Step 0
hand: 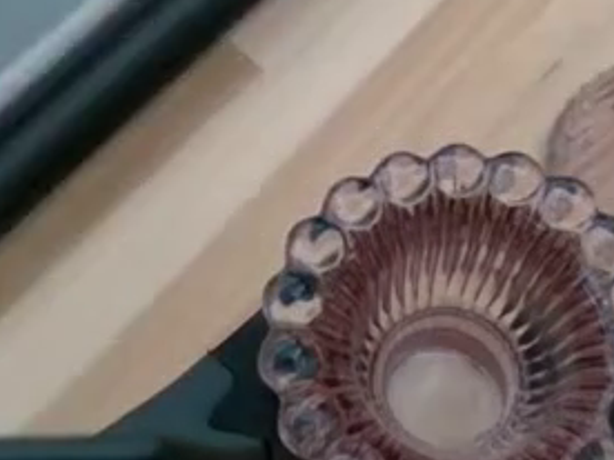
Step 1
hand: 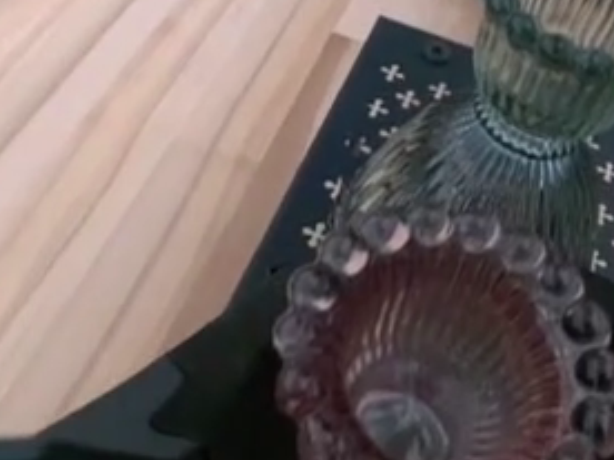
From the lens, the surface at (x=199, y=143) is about 37.0 centimeters away.
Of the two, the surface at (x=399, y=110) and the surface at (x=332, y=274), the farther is the surface at (x=399, y=110).
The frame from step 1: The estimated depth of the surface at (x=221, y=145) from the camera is 37.1 centimeters.
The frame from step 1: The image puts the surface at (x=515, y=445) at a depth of 8.1 centimeters.
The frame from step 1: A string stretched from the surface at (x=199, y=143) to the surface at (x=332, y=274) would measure 29.5 centimeters.
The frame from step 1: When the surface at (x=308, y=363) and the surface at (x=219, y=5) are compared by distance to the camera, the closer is the surface at (x=308, y=363).
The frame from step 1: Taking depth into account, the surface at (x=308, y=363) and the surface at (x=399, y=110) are 13.8 centimeters apart.
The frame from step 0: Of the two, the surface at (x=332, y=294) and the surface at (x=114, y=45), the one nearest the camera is the surface at (x=332, y=294).
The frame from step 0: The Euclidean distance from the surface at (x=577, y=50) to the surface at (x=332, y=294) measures 14.2 centimeters.
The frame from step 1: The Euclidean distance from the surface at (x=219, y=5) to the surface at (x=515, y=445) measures 38.5 centimeters.
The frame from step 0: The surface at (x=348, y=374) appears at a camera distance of 8.0 centimeters.
